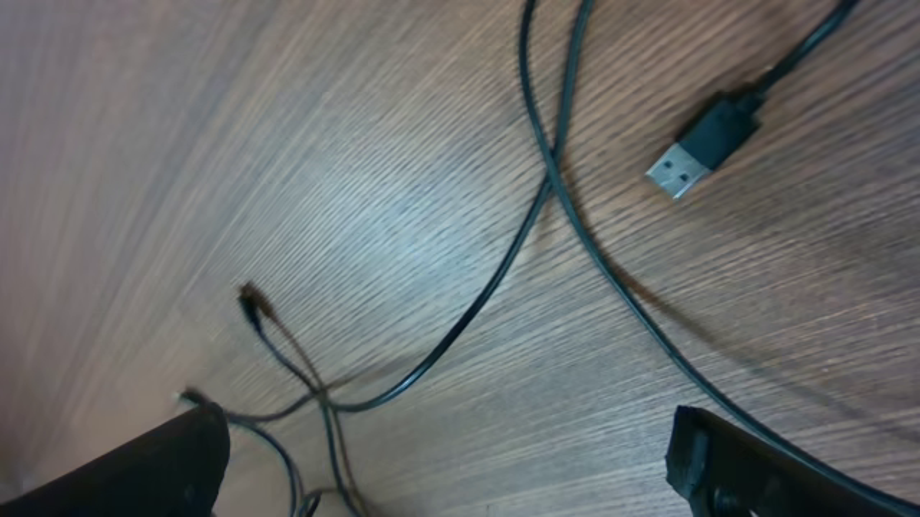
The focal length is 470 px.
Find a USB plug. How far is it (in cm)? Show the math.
Location: (723, 127)
Edges: (690, 122), (726, 157)
Apparent size = √((726 - 690)² + (157 - 122)²) = 50 px
True size ≈ 1.4 cm
Depth = focal length × true size / apparent size = 470 × 1.4 / 50 = 13.2 cm
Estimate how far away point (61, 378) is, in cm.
43.7
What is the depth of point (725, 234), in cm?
14.2
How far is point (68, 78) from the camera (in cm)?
28.5
